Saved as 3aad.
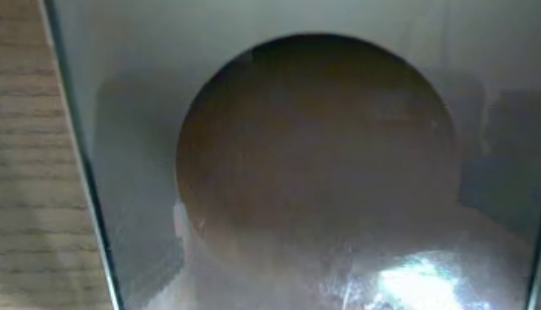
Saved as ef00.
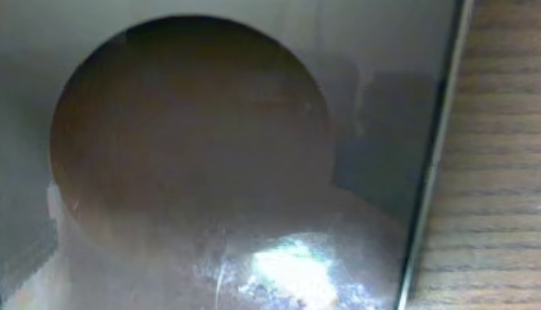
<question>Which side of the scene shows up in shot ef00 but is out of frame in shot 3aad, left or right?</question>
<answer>right</answer>
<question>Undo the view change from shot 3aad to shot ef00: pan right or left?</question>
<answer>left</answer>
